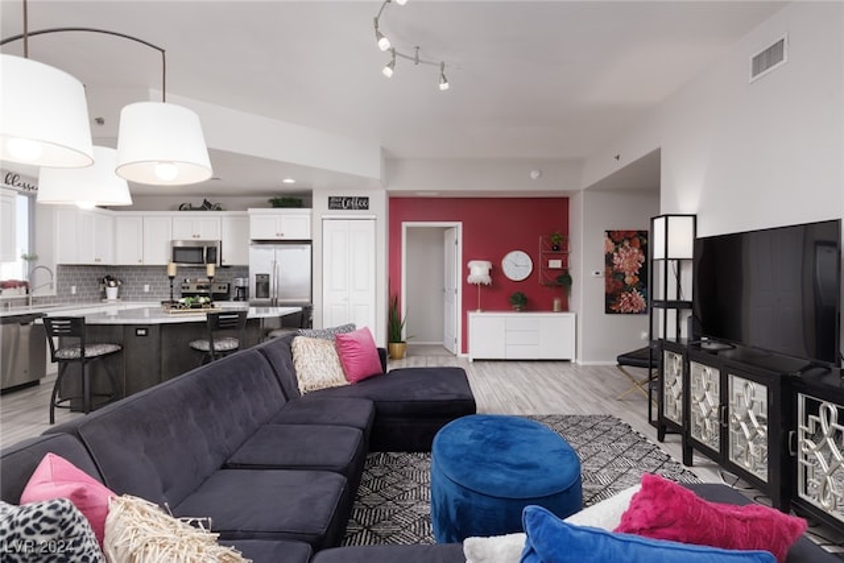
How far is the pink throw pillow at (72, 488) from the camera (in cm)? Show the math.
Endpoints: (30, 475), (107, 515)
Actual span ≈ 18.6 cm
Span in the image = sqrt((107 - 30)^2 + (515 - 475)^2) = 87 px
Focal length ≈ 400 px
Distance = focal length * actual span / span in the image = 400 * 18.6 / 87 = 85.5 cm
